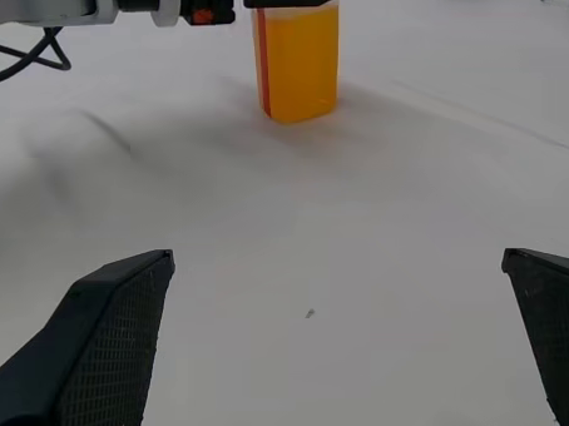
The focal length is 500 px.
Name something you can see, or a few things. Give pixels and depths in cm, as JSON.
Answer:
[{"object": "orange drink", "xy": [297, 65], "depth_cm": 36.5}]

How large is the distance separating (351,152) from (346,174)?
0.03 metres

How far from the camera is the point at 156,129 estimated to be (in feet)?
1.28

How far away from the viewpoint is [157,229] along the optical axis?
0.29m

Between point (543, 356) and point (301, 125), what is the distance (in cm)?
31.1

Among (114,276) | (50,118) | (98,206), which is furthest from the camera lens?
(50,118)

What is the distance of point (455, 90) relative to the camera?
0.41 metres

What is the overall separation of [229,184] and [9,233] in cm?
13.5

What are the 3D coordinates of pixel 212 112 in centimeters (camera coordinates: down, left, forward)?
(-8.3, 5.8, 40.8)

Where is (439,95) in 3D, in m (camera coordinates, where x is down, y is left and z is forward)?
(-0.098, -0.130, 0.410)

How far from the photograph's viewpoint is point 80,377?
0.06 meters

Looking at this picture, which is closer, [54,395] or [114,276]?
[54,395]

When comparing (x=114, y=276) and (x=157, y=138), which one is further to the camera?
(x=157, y=138)

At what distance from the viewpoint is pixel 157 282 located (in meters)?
0.09

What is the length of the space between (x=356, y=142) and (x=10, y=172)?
247 mm

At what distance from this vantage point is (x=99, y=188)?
32.7 centimetres

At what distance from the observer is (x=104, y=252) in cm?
27.6

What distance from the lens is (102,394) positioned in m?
0.07
